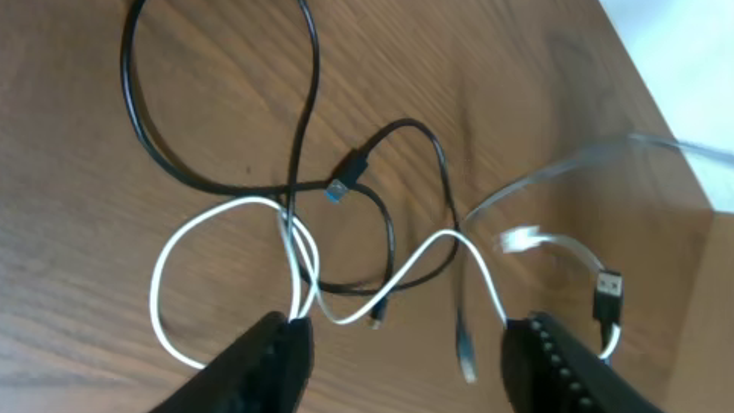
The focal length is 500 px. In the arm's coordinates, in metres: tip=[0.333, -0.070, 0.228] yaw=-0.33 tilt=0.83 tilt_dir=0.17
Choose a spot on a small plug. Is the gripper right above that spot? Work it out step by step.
Small plug: pixel (350, 170)
Spot straight below the gripper: (100, 194)
Error right in the image ~ 0.163 m
Error up in the image ~ 0.003 m
Image right, in the arm's axes = (cos(yaw), sin(yaw)) = (cos(-0.33), sin(-0.33)) = (0.946, -0.324)
Image up, in the arm's axes = (-sin(yaw), cos(yaw)) = (0.324, 0.946)
Move = error right * image right + error up * image up = 0.163 * (0.946, -0.324) + 0.003 * (0.324, 0.946) = (0.155, -0.050) m
New position = tip + move = (0.333, -0.070) + (0.155, -0.050) = (0.488, -0.120) m
Length of the move = sqrt(0.155**2 + (-0.050)**2) = 0.163 m
Lined up (within 0.02 m)? 0.163 >= 0.02, so no
